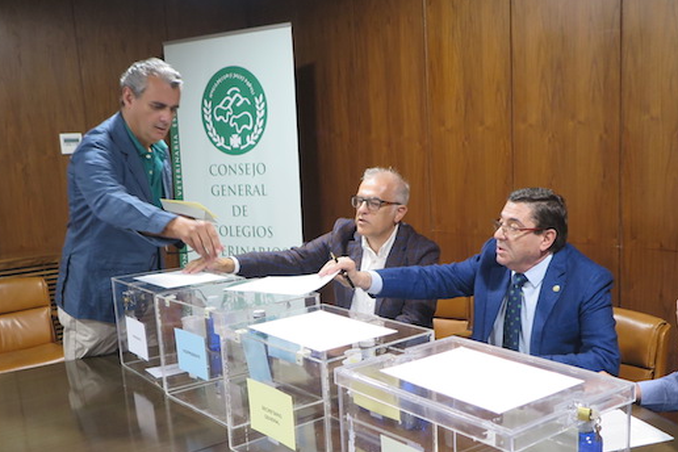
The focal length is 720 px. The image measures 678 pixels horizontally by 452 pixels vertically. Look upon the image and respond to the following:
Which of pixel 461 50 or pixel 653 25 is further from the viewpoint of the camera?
pixel 461 50

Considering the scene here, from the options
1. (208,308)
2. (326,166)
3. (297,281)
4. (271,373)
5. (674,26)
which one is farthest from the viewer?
(326,166)

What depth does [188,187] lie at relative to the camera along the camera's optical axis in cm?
510

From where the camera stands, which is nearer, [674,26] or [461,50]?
[674,26]

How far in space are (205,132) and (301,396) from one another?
3918 millimetres

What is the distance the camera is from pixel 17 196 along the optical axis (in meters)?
4.73

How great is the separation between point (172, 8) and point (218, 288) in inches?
150

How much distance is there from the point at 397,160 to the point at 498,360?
3.27 metres

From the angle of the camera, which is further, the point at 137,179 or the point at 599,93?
the point at 599,93

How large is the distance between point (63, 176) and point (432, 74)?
2.52m

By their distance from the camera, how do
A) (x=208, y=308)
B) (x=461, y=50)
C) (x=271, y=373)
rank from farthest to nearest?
(x=461, y=50)
(x=208, y=308)
(x=271, y=373)

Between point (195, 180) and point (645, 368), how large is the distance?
11.7 ft

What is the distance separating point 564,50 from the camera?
11.2 feet

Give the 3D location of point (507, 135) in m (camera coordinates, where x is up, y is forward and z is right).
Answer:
(0.46, 3.70, 0.87)

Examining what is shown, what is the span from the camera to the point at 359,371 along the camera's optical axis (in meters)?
1.13

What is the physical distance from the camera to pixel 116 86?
5.03 meters

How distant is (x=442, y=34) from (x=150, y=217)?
243cm

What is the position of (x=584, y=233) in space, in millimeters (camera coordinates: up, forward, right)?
(-35, 3399, 1172)

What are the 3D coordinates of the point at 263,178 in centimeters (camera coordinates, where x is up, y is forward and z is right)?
(31, 475, -49)

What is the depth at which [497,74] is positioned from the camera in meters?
3.73

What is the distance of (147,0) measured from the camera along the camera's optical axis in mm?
5131

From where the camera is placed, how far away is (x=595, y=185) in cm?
332

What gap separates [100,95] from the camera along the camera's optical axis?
16.4 feet
